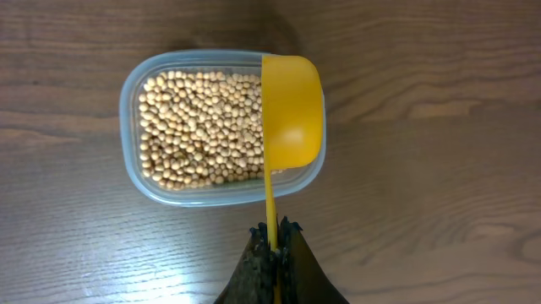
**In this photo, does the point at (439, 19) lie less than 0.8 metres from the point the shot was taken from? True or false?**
true

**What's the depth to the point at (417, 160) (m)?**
0.353 metres from the camera.

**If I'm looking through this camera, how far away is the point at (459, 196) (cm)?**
Roughly 37.6 centimetres from the viewpoint.

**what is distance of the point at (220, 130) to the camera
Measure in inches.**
Roughly 9.4 inches from the viewpoint.

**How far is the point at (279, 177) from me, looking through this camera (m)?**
Looks like 0.246 metres.

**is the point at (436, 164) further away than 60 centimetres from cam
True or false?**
false

